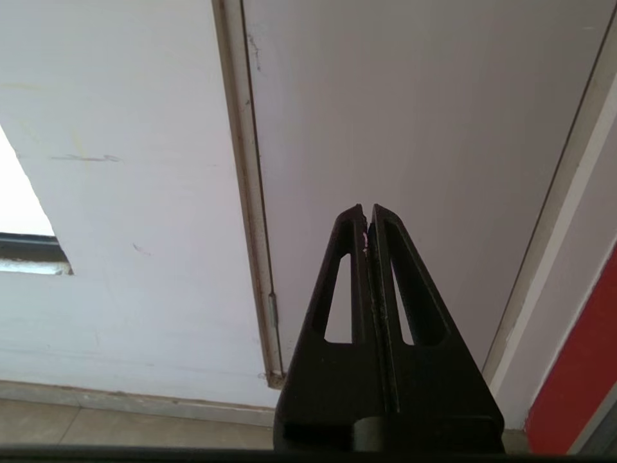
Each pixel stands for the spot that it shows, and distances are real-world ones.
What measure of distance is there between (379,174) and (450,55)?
22.1cm

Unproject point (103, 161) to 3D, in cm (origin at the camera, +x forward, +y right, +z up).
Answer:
(77.7, -36.7, 12.6)

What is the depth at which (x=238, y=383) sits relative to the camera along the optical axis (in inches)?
45.28

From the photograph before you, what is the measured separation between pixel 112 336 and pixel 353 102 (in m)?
0.868

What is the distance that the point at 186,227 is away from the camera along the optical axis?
0.842 metres

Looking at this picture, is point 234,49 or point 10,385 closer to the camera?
point 234,49

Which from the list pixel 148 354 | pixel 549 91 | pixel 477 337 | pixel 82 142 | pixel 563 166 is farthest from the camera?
pixel 148 354

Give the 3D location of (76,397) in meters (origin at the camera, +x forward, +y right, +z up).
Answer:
(1.309, -0.707, -0.506)

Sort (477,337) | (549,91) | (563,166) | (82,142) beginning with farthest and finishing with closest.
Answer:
(477,337) > (82,142) > (563,166) > (549,91)

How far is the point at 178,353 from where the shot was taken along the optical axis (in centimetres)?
110.6

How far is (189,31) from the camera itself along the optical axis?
24.27 inches

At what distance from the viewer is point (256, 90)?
2.244ft

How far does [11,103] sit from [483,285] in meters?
0.933

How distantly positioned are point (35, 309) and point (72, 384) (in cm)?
33.8

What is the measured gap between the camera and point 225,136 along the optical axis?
0.708 metres

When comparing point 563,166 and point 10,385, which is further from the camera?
point 10,385

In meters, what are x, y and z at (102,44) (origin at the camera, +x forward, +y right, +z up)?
(0.649, -0.308, 0.281)

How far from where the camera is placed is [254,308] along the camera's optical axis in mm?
953

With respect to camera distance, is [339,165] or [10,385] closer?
[339,165]

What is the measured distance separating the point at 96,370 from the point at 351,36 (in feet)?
3.713

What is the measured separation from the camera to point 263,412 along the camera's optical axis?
3.948ft

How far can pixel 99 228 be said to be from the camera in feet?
2.887

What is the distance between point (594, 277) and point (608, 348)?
0.128 m
